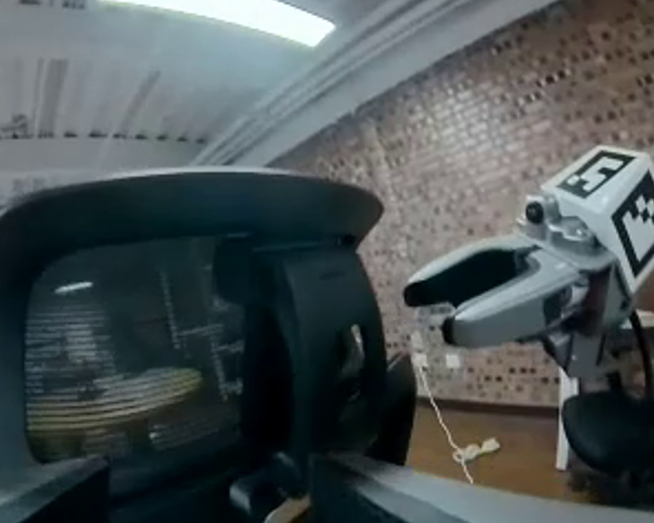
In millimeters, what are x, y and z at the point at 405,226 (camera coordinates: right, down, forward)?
(607, -273, 2682)

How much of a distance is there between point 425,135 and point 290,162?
4.606ft

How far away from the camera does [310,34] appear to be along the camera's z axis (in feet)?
5.672

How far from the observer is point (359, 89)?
2.758 metres

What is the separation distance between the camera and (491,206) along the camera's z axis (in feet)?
7.413

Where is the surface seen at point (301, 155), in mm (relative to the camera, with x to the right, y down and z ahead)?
(-220, -1043, 3276)

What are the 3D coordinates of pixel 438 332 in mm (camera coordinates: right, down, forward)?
(860, 519, 2579)

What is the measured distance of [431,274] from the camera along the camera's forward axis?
0.940 feet

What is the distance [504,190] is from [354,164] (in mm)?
1218

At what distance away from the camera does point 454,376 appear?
8.229 ft

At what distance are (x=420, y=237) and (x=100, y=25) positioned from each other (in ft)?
8.587

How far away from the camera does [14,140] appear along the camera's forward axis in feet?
7.187

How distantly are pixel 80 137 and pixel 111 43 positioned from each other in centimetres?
167.5

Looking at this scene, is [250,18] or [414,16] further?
[414,16]

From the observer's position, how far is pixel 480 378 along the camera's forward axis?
7.801ft

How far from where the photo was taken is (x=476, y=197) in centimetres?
231.8

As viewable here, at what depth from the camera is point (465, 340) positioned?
190 millimetres

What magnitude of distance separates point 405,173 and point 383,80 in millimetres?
759

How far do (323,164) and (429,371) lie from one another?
200.1cm
